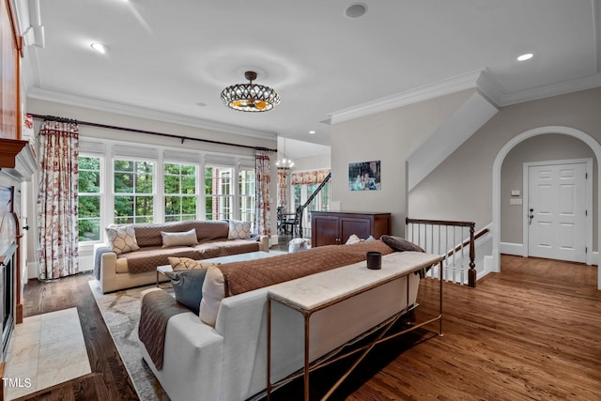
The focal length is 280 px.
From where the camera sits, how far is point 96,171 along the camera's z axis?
16.0 feet

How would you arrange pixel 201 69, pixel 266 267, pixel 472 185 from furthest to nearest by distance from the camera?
pixel 472 185 → pixel 201 69 → pixel 266 267

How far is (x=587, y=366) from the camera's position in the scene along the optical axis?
2.08 metres

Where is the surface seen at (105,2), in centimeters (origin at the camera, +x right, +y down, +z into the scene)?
(-162, -164, 235)

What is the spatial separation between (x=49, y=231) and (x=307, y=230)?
7.04m

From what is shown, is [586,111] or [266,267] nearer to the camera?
[266,267]

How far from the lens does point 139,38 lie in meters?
2.86

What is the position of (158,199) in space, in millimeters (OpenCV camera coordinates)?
(-2756, -18, 5477)

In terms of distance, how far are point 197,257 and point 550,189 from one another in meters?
6.55

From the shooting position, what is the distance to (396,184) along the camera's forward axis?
4695 mm

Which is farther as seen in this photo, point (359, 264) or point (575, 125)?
point (575, 125)

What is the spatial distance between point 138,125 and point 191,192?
1595mm

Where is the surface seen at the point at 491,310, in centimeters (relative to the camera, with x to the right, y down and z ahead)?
(209, 120, 310)

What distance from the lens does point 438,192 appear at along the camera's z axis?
5.88m

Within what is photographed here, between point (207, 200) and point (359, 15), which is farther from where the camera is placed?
point (207, 200)

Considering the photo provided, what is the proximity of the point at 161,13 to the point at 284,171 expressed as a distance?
8933 millimetres

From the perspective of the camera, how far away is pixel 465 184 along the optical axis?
539cm

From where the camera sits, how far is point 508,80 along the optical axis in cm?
402

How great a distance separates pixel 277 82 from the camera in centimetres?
396

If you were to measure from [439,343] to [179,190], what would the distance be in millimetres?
5181

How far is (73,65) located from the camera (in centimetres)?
346

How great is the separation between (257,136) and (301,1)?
4578 mm

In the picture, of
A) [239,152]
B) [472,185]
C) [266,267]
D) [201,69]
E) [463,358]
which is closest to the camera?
[266,267]
